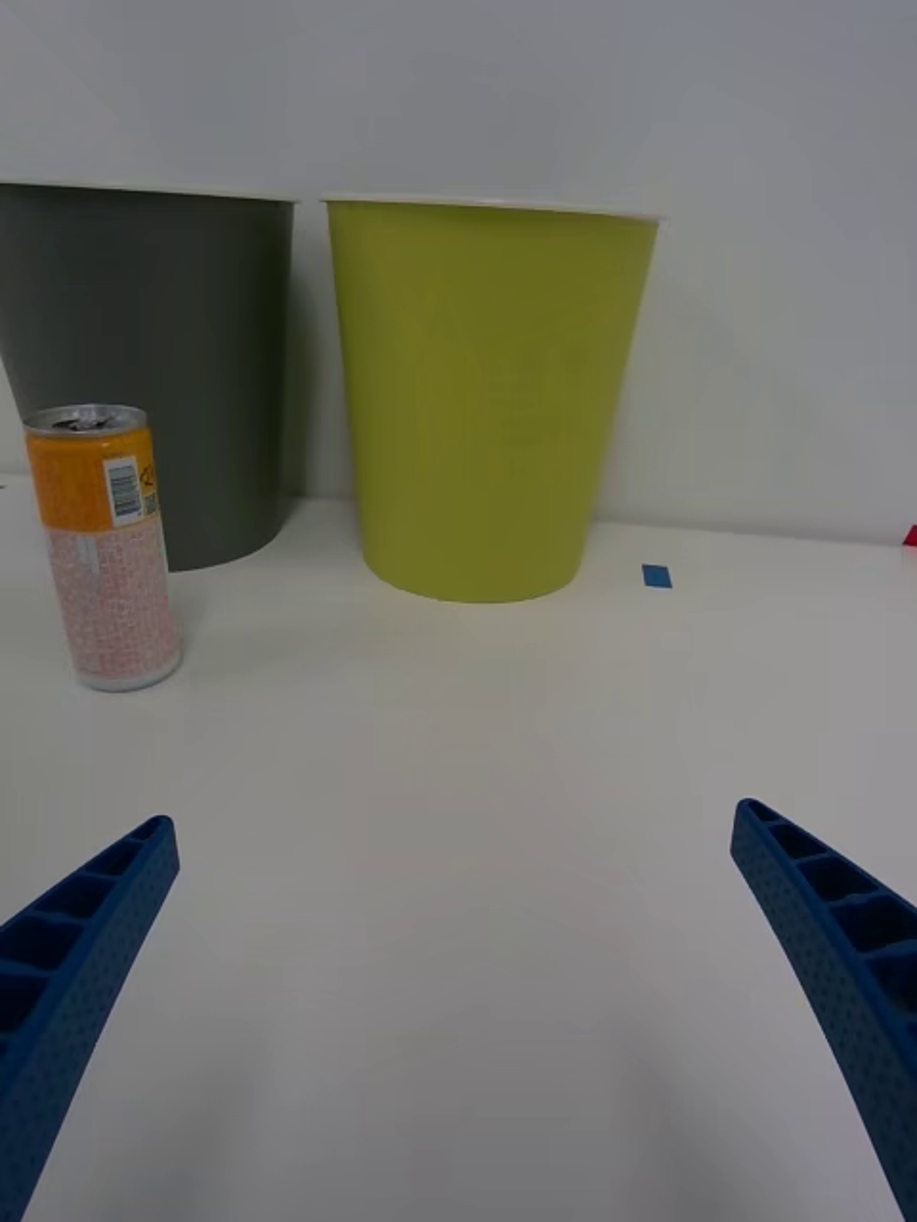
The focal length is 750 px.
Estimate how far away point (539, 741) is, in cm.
36.3
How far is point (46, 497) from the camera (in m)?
0.332
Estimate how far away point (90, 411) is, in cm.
35.6
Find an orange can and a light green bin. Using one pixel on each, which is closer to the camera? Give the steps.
Orange can: pixel (96, 493), depth ≈ 33.0 cm
Light green bin: pixel (482, 384), depth ≈ 41.3 cm
Depths: 33.0 < 41.3
Answer: orange can
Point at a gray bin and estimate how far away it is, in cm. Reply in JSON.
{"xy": [195, 316], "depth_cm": 43.2}
